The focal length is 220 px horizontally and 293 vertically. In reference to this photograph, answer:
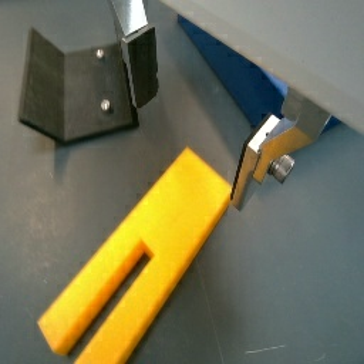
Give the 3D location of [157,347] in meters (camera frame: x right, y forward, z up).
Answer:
(-0.014, 0.153, -0.086)

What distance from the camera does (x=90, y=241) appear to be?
0.609 ft

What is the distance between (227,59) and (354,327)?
219 millimetres

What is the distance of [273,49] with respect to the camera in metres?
0.065

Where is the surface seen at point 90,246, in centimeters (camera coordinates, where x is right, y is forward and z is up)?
(-7.3, 18.3, -4.0)

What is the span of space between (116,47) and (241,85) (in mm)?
169

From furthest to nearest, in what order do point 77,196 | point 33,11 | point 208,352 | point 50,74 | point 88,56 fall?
point 33,11
point 88,56
point 50,74
point 77,196
point 208,352

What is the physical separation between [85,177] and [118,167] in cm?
3.2

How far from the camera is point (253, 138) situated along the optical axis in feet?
0.357

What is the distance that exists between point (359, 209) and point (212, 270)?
5.70 inches

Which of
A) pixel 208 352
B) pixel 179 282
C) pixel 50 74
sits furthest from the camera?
pixel 50 74

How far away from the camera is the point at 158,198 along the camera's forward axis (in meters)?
0.181

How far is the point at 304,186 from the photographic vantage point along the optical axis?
0.211 m

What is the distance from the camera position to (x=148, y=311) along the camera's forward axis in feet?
0.475

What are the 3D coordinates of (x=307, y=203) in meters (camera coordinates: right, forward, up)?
(0.120, 0.203, -0.015)

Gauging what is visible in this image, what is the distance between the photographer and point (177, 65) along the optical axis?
290mm

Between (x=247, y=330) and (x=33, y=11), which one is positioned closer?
(x=247, y=330)

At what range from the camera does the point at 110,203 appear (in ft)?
0.660

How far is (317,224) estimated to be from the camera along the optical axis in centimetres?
19.5

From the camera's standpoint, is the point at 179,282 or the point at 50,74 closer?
the point at 179,282

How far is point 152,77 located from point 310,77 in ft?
0.370

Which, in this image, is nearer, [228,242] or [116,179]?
[228,242]

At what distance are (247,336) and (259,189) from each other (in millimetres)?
97
